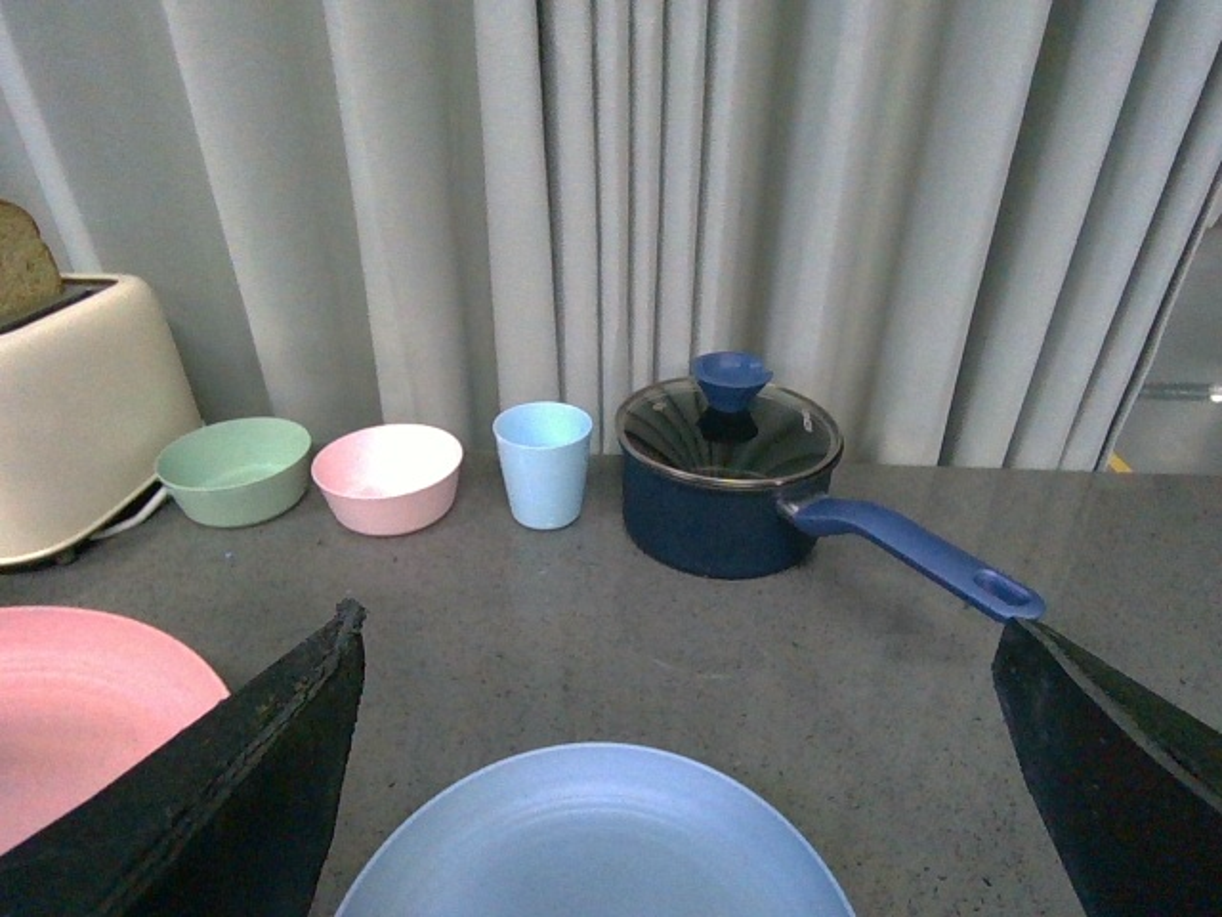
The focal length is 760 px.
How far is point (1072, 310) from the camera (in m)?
0.615
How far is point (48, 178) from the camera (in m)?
0.590
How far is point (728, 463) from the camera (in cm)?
52.9
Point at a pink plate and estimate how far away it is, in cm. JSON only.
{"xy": [100, 688], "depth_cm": 41.4}
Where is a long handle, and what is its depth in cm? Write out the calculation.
Pixel: (930, 554)
Endpoints: (808, 503), (1044, 611)
Apparent span = sqrt((1044 - 808)^2 + (611 - 503)^2) = 260 px
Actual span ≈ 15.4 cm
Distance = focal length * actual span / apparent span = 760 * 15.4 / 260 = 45.0 cm
